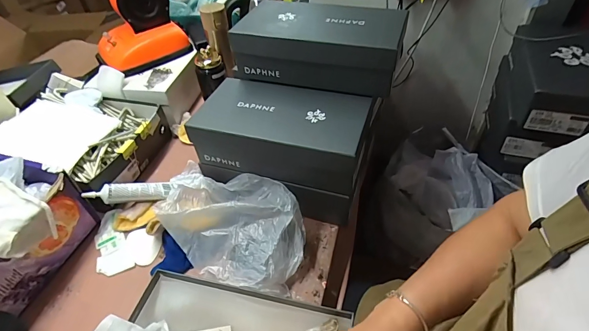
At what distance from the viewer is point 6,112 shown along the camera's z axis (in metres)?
0.789

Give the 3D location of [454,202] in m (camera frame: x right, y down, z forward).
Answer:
(0.373, 0.086, 0.790)

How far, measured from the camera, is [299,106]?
1.950 ft

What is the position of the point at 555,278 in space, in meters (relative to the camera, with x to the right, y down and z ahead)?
(0.185, 0.080, 0.241)

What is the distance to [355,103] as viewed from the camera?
60.8 centimetres

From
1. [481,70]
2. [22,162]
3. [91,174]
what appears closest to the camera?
[22,162]

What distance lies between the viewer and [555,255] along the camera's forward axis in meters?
0.242

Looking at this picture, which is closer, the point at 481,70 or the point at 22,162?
the point at 22,162

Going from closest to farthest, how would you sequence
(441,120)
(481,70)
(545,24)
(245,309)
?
(245,309) → (545,24) → (481,70) → (441,120)

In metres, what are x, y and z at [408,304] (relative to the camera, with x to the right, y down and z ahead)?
(0.115, 0.139, 0.345)

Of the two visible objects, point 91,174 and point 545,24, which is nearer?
point 91,174

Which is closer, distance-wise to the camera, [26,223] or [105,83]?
[26,223]

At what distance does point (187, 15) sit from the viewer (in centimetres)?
102.5

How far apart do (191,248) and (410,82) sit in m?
0.769

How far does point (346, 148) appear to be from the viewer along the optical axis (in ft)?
1.681

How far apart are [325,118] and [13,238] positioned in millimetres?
497

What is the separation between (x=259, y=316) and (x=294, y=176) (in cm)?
22.3

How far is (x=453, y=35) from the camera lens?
89.7cm

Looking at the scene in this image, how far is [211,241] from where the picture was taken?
23.39 inches

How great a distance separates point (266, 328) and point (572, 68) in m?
0.770

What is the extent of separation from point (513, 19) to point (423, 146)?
393 mm

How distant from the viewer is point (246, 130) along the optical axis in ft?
1.818

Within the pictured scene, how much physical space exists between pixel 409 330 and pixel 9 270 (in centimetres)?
57.7
